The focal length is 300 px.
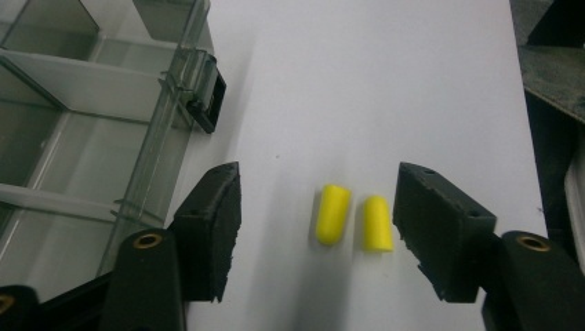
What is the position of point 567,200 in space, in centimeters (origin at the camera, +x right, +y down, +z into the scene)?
(21.5, 2.7, 23.2)

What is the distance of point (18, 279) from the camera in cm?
12.0

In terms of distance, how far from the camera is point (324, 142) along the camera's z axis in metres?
0.151

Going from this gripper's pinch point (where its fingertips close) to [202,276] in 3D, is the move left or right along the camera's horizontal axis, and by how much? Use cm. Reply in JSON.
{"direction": "left", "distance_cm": 3.0}

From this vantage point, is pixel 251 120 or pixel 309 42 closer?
pixel 251 120

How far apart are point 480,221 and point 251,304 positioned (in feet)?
0.313

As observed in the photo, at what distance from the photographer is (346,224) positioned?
0.138 meters

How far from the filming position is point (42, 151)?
0.137m

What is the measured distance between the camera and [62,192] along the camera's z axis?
5.23 inches

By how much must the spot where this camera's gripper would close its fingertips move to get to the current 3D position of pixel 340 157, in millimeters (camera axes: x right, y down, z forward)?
(14, -11, 36)

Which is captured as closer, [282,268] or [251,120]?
[282,268]

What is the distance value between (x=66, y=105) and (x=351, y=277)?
0.504ft

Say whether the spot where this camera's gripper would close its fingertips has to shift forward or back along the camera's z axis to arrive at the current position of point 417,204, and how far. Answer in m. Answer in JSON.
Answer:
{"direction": "back", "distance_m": 0.029}

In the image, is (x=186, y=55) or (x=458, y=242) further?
(x=186, y=55)

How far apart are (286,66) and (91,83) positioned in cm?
9.3

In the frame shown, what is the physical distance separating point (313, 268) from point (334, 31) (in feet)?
0.439

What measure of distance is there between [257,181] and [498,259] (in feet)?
0.330

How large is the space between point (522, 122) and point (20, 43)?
0.239 metres

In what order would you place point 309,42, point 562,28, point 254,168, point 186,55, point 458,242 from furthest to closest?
1. point 562,28
2. point 309,42
3. point 254,168
4. point 186,55
5. point 458,242

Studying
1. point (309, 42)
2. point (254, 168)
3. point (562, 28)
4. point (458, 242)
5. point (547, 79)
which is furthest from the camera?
point (562, 28)

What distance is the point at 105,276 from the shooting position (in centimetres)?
6.2

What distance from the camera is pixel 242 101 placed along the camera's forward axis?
15.7 centimetres

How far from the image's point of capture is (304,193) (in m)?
0.142

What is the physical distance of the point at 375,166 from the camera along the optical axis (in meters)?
0.149

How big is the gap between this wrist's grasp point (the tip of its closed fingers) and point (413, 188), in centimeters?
3.7

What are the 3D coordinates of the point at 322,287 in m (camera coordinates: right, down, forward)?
(0.013, 0.053, 0.129)

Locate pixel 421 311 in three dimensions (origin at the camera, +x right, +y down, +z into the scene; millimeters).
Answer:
(55, 63, 128)
